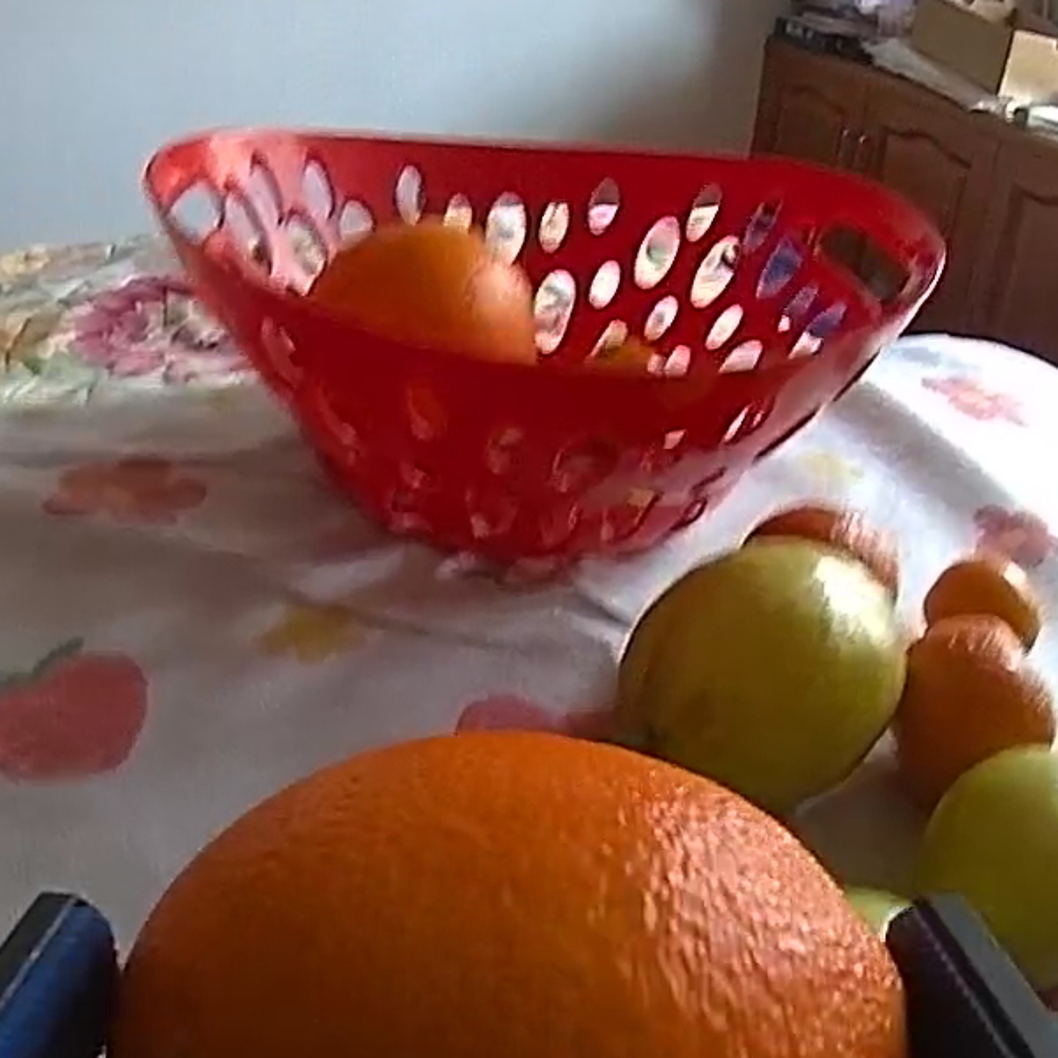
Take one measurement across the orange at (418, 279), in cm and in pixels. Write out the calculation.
Physical size ≈ 6.6 cm
Edge pixels: (329, 260), (534, 306)
Size in pixels = sqrt((534 - 329)^2 + (306 - 260)^2) = 210 px
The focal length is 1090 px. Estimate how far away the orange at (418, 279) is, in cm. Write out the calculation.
Depth = focal length * physical size / size in pixels = 1090 * 6.6 / 210 = 34.3 cm
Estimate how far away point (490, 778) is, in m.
0.10
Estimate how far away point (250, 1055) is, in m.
0.08
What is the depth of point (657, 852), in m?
0.09
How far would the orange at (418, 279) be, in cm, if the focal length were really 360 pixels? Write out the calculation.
Depth = focal length * physical size / size in pixels = 360 * 6.6 / 210 = 11.3 cm
